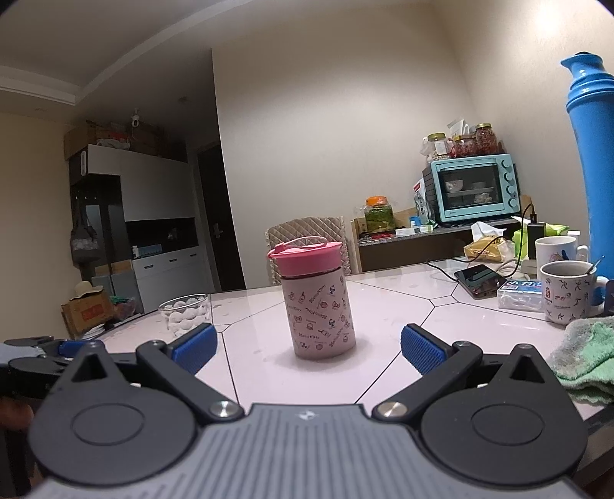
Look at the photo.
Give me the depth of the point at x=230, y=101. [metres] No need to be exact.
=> 1.7 m
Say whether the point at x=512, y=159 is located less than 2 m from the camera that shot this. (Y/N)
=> Y
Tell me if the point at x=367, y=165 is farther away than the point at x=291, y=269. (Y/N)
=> Y
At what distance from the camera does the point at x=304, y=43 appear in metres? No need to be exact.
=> 1.5 m
